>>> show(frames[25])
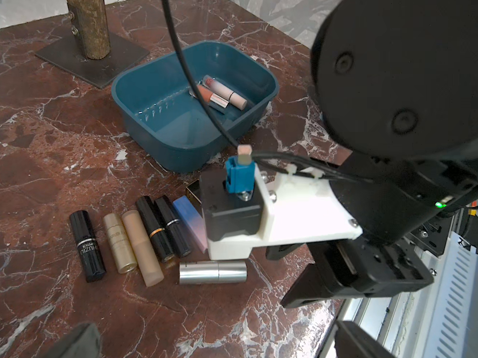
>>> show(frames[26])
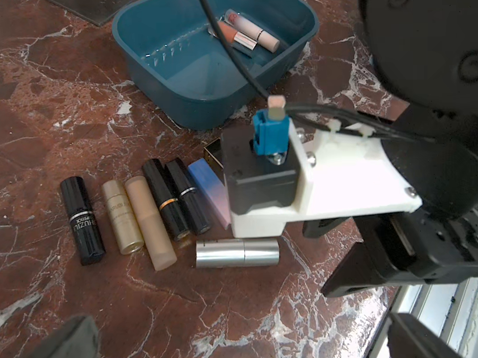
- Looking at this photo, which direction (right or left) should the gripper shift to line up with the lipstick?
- Left
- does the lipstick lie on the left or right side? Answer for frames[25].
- Left
